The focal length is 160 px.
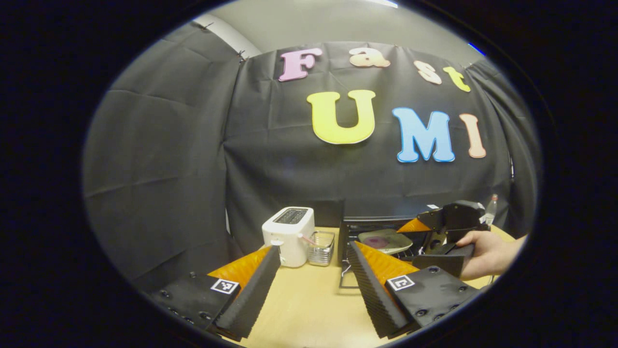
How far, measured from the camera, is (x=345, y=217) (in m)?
0.421

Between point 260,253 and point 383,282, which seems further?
point 260,253

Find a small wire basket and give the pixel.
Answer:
(321,246)

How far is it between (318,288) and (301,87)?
1022 mm

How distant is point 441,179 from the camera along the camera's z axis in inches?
23.20

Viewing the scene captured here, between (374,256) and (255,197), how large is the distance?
791mm

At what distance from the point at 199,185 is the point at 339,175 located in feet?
2.193

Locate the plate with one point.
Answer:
(385, 240)

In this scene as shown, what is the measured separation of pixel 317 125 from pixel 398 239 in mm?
661

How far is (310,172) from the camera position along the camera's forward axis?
2.423ft

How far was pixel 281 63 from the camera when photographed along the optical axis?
29.97 inches

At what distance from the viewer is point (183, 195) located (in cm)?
50.1

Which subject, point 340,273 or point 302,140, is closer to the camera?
point 340,273

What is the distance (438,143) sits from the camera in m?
0.584

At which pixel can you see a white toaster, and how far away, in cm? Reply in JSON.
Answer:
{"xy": [288, 235], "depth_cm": 41.2}

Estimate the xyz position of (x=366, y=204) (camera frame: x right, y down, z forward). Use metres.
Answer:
(0.205, 0.112, 0.520)

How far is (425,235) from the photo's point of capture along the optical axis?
0.355 m

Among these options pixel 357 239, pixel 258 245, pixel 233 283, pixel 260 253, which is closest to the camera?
pixel 233 283

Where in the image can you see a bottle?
(490, 210)

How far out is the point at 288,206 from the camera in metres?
0.782

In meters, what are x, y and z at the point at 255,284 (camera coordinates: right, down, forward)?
(-0.034, 0.077, 0.070)
